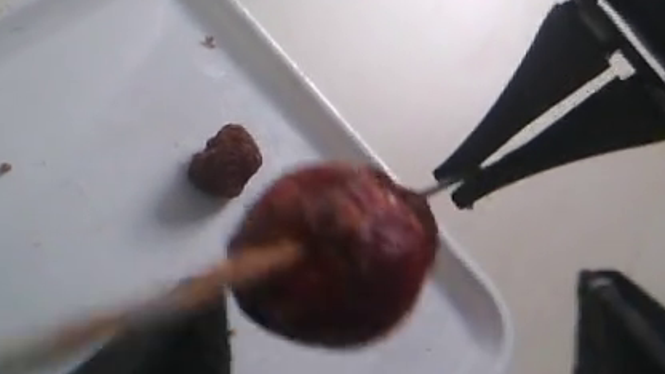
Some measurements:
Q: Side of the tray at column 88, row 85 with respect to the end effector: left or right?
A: Left
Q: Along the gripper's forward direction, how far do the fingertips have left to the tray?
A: 20.4 cm
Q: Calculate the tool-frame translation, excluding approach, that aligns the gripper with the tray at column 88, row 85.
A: 12.5 cm to the left / 2.7 cm down
